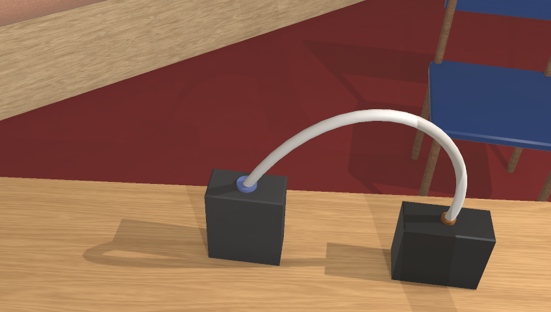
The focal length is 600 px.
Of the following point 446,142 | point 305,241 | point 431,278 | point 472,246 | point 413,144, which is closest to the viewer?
point 446,142

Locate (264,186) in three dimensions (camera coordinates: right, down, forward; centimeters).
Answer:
(-1.5, 4.2, 81.6)

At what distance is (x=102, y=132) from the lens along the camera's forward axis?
251.6cm

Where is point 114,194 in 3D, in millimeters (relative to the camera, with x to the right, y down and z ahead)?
(-262, 63, 979)

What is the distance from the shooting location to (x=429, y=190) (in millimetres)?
2314

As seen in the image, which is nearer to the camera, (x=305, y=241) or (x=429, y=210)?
(x=429, y=210)

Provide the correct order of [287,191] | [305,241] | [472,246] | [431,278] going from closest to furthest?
[472,246], [431,278], [305,241], [287,191]

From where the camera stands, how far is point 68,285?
2.770 feet

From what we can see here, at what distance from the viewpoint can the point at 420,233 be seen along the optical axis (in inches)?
31.28

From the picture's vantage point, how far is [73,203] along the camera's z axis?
3.157ft

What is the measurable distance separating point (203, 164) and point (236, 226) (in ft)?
5.161

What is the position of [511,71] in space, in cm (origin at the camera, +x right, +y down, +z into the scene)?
(82.8, -29.6, 211.6)

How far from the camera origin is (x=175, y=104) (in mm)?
2676

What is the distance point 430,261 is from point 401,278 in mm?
55

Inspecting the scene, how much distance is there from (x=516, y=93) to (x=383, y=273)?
1369mm

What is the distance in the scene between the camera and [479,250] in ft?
2.632

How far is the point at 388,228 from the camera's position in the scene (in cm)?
94.2

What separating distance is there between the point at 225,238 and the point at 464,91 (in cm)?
140.3

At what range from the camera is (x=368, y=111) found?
2.178 feet

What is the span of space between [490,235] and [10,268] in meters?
0.669

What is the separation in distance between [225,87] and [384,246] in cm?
196.9

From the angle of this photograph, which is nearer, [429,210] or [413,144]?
[429,210]
